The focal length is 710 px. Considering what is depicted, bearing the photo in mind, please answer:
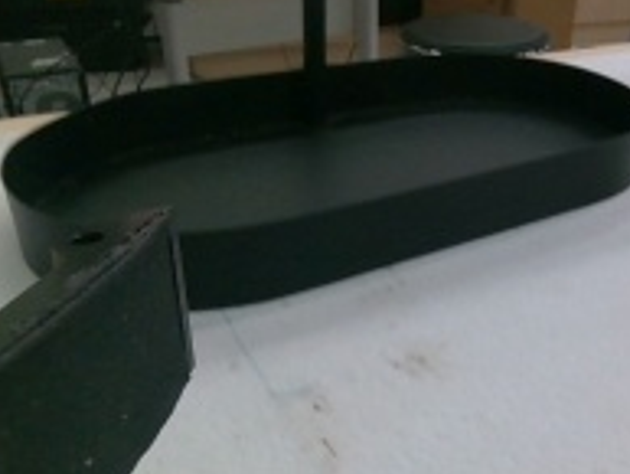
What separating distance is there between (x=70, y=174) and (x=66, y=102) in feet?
4.576

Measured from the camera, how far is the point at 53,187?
32.6 cm

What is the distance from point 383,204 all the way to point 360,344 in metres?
0.053

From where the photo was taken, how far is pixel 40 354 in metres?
0.068

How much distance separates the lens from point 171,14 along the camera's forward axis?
5.895ft

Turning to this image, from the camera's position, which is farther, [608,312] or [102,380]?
[608,312]

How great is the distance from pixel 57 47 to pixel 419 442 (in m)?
1.760

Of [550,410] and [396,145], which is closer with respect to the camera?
[550,410]

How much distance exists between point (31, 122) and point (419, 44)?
1.040 meters

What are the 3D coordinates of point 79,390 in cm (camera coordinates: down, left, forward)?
(1.5, 2.2, 7.5)

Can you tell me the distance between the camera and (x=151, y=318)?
9.3 cm

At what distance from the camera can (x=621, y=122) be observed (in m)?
0.362

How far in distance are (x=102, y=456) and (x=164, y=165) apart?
0.282m

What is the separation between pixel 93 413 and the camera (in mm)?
78

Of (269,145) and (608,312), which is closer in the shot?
(608,312)

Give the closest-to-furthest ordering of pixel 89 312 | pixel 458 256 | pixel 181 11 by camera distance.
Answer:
pixel 89 312 < pixel 458 256 < pixel 181 11

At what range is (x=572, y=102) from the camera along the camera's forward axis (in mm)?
396

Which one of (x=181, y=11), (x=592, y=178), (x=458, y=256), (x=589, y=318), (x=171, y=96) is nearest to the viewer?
(x=589, y=318)

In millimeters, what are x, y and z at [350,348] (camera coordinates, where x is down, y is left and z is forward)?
(35, -12, 226)

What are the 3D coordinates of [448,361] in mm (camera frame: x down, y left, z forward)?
(38, -42, 217)

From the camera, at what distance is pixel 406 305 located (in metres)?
0.244

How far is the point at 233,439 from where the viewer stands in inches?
7.73

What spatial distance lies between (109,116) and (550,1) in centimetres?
227.8
